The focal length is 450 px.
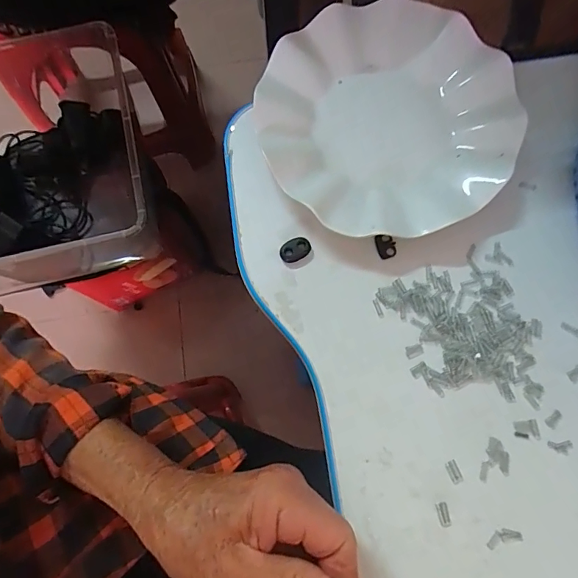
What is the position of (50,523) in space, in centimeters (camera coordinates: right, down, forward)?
(-16.8, 16.5, 31.4)

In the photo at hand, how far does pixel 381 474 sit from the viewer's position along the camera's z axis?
27.3 cm

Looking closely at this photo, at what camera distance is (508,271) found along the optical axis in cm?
30.4

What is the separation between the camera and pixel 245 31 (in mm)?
1130

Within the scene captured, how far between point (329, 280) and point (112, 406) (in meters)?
0.168

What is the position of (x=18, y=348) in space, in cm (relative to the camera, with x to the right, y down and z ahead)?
(-18.8, 4.2, 30.9)

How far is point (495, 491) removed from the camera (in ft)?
0.880

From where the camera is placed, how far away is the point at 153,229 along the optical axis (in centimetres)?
60.0

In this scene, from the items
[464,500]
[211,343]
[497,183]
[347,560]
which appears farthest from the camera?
[211,343]

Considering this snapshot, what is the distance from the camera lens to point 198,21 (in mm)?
1063

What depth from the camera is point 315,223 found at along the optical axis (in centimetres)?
31.0

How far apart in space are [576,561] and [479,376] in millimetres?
114

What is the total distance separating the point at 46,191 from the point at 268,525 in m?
0.623

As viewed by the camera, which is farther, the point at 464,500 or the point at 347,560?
the point at 464,500

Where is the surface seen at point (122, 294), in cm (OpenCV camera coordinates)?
(-32.9, 1.1, 88.0)

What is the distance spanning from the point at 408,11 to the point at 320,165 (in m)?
0.141

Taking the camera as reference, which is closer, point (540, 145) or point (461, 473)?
point (461, 473)

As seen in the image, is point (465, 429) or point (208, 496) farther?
point (465, 429)

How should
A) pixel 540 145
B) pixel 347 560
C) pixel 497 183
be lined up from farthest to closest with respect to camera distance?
pixel 540 145 → pixel 497 183 → pixel 347 560

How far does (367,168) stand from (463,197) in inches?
2.74

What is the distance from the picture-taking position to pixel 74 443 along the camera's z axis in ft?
0.894

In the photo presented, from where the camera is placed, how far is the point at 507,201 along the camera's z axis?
0.317m

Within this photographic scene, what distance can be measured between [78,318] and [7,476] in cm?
74.9
